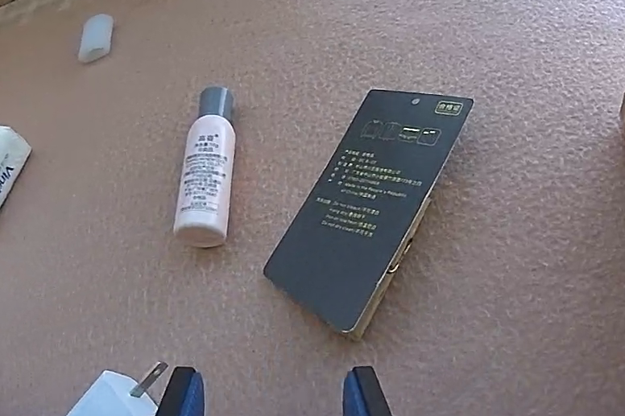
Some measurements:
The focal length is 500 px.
To touch the black card at [370, 211] and then the white bottle at [207, 170], should the gripper travel to the left or right?
[A] left [B] right
[A]
If this image were projected onto a thin translucent screen, which side of the black card at [370, 211] would the white bottle at [207, 170] seem to be on, left or right, to someone standing behind the screen?
[A] right [B] left
[A]
